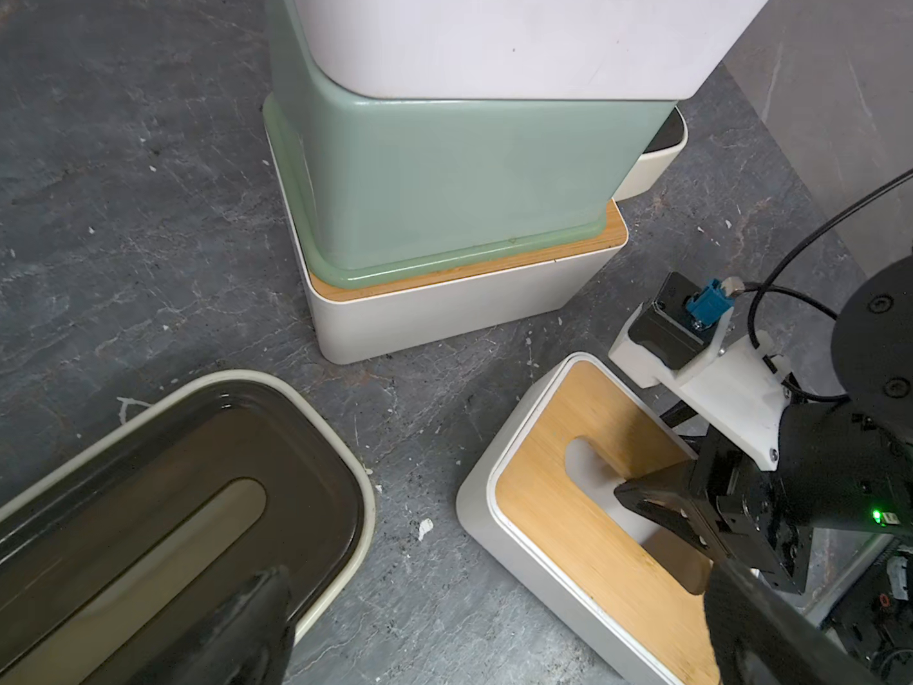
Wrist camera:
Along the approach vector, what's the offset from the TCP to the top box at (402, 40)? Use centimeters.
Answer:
That'd be 9.5 centimeters.
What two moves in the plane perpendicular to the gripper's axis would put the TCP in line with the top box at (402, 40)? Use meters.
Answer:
It's 0.030 meters to the left and 0.108 meters up in the gripper's frame.
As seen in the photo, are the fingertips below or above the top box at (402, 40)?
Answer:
In the photo, the fingertips are below the top box at (402, 40).
